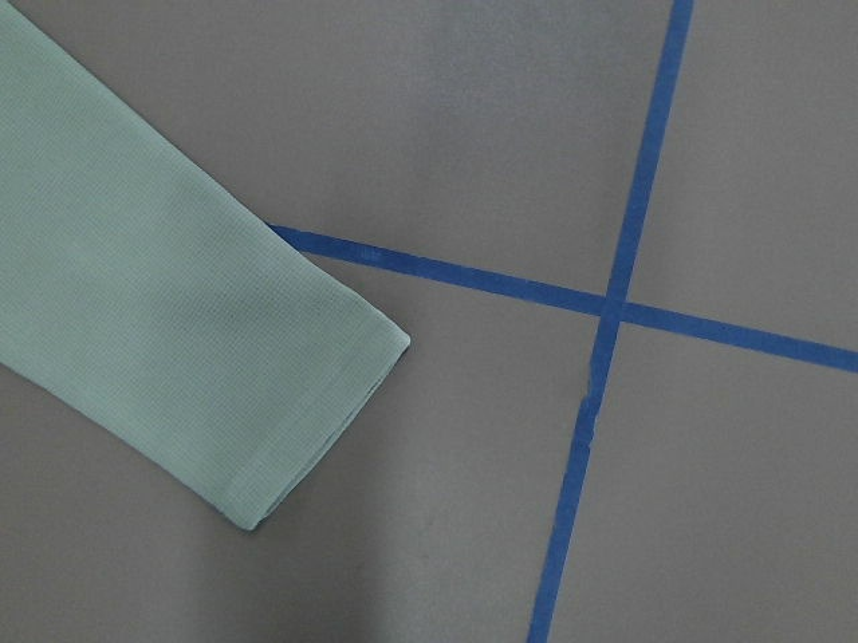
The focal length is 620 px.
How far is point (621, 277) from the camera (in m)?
0.303
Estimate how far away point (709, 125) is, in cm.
30.0
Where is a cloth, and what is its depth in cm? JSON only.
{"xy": [156, 307], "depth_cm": 30.5}
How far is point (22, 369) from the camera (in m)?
0.305
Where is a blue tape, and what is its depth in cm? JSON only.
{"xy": [599, 369], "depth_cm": 30.5}
